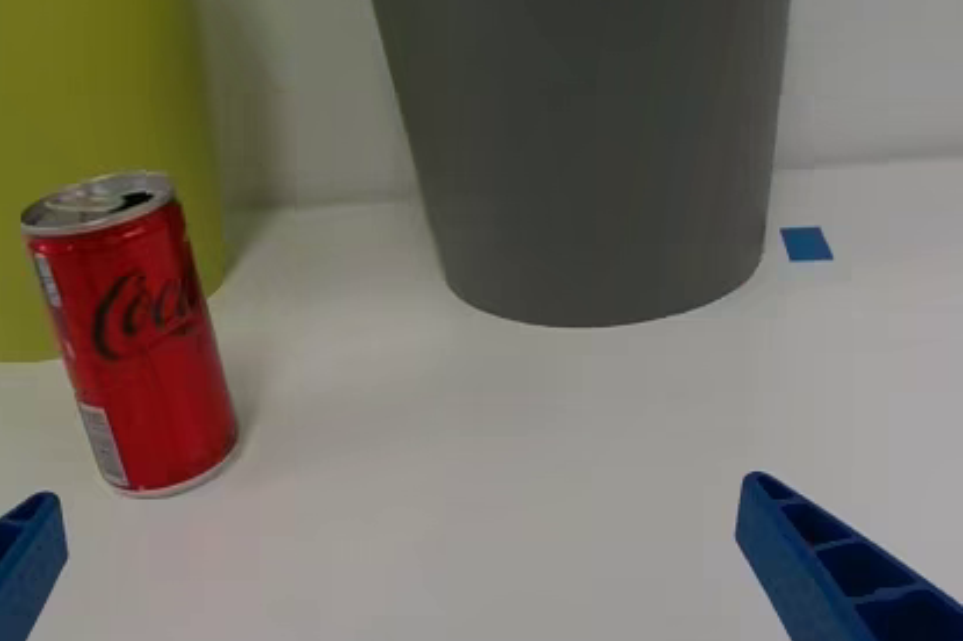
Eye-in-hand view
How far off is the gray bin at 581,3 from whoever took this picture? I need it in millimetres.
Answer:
332 millimetres
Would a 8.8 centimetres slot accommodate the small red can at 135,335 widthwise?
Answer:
yep
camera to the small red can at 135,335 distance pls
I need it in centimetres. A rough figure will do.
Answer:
30 centimetres
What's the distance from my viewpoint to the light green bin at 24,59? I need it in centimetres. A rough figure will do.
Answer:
38 centimetres
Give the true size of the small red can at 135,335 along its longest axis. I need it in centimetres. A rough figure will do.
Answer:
11 centimetres
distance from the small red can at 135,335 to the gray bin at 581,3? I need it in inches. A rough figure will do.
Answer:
8 inches
